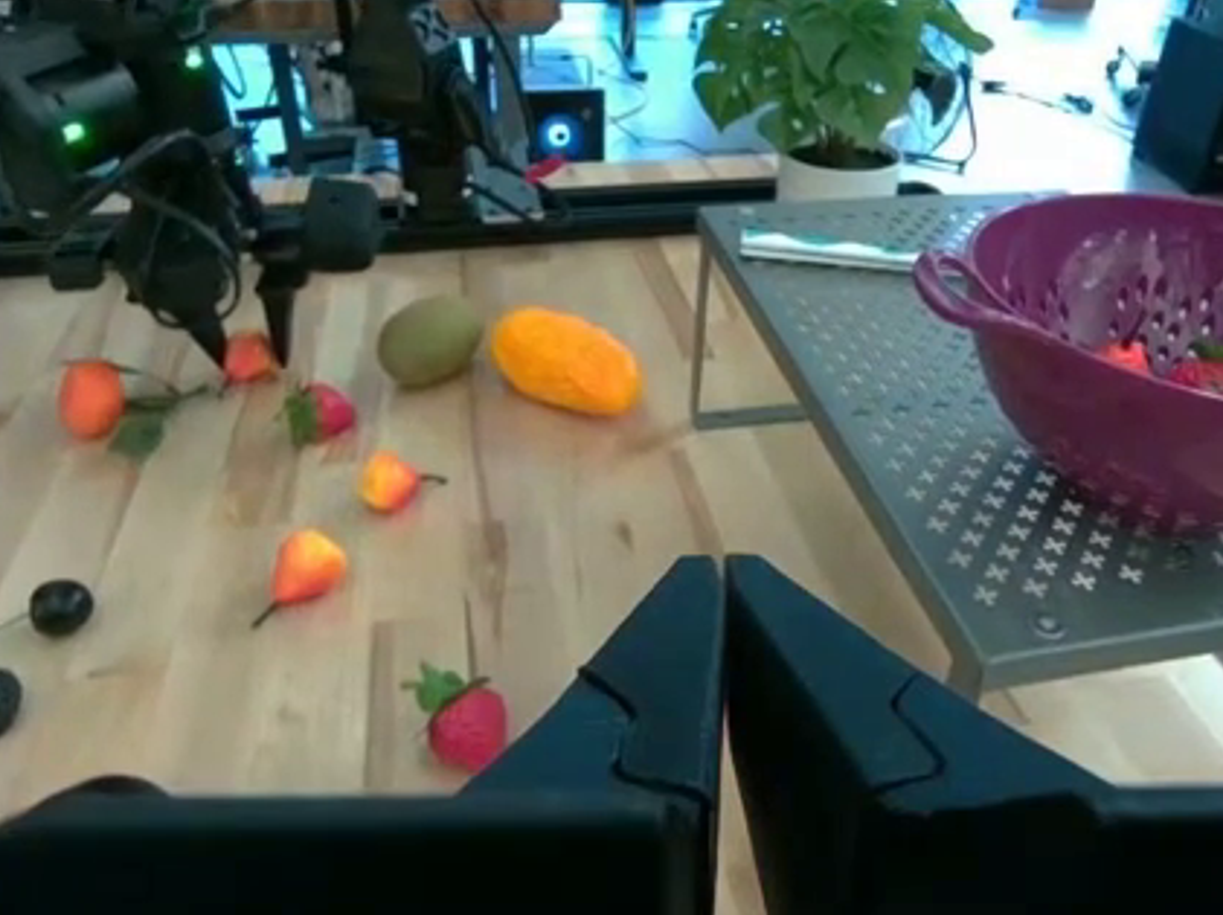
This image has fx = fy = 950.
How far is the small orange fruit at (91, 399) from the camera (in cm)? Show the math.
True size ≈ 4.4 cm
Opposite edges: (91, 361), (91, 437)
Size in pixels = 437 − 361 = 76 px
Distance = focal length × true size / size in pixels = 950 × 4.4 / 76 = 55.0 cm
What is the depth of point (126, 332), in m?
0.655
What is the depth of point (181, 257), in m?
0.491
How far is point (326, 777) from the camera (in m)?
0.374
